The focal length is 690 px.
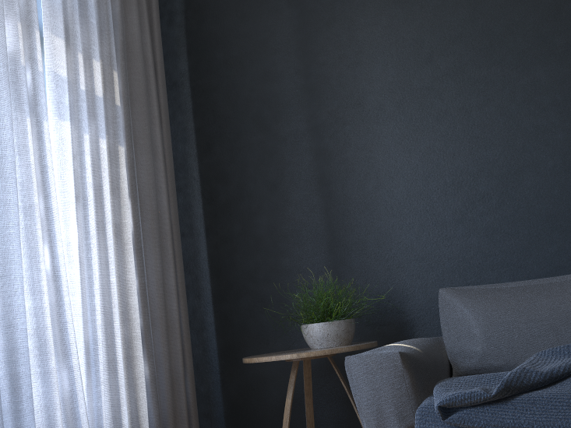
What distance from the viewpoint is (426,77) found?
11.1ft

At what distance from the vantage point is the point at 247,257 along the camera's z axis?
361cm

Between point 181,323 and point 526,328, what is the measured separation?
1.55 meters

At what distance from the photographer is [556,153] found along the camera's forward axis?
123 inches

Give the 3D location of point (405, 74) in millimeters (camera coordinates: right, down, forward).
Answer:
(597, -696, 3420)

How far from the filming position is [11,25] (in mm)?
2474

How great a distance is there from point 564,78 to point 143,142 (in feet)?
6.46

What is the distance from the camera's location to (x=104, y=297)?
277cm

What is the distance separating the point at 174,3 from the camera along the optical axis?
3.94 metres

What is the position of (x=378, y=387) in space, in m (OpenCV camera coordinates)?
(0.32, 0.60, 2.39)

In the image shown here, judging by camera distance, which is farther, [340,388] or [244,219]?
[244,219]

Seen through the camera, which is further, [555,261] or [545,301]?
[555,261]

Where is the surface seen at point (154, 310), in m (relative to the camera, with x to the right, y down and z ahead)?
(-0.59, 0.43, 3.11)

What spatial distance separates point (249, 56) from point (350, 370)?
1.95 meters

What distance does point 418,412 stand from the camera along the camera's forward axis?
7.54 ft

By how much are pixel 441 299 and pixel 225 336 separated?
3.95 ft

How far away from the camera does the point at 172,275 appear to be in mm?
3236

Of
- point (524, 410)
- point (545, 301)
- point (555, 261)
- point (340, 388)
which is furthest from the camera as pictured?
point (340, 388)

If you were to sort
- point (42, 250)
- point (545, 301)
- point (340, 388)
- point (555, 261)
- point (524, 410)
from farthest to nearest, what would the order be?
1. point (340, 388)
2. point (555, 261)
3. point (545, 301)
4. point (42, 250)
5. point (524, 410)

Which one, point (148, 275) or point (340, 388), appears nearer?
point (148, 275)

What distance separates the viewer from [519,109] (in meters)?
3.21

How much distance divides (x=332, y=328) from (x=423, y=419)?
71 centimetres

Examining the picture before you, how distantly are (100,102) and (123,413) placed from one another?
50.5 inches
